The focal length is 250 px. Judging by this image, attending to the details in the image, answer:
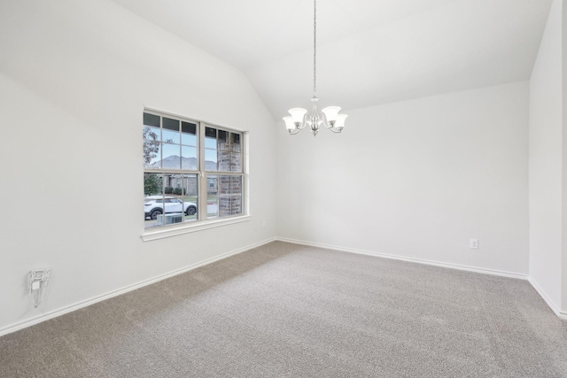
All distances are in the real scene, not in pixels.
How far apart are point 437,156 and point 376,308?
7.51ft

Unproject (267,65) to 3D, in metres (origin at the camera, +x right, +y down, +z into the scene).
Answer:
(-0.25, -1.84, 3.69)

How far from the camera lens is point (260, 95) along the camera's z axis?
4344 millimetres

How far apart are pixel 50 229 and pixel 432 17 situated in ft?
13.6

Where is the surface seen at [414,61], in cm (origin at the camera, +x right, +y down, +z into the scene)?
(160, -157, 303)

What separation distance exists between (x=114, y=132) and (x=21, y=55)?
82 centimetres

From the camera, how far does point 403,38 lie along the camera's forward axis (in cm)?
280

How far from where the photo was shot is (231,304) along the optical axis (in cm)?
236

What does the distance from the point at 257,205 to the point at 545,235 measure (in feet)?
11.9

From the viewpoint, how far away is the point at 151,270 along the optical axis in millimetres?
2848

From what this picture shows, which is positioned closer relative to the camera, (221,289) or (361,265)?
(221,289)

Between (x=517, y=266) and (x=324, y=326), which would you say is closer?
(x=324, y=326)

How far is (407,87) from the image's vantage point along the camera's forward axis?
3.39m

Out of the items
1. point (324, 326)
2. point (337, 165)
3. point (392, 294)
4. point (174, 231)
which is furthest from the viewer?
point (337, 165)

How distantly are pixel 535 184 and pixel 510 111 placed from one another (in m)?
0.93

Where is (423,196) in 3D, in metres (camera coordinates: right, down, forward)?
(1.99, 0.10, 3.50)

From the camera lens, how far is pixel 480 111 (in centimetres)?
313

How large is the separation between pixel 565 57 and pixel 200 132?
3.79 metres

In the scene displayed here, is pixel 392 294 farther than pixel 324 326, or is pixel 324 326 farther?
pixel 392 294

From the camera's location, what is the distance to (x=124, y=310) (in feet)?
7.39

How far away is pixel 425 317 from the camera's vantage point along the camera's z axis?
7.03 feet

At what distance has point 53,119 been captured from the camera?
83.0 inches

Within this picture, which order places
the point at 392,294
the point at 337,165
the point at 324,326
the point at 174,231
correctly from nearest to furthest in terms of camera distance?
1. the point at 324,326
2. the point at 392,294
3. the point at 174,231
4. the point at 337,165
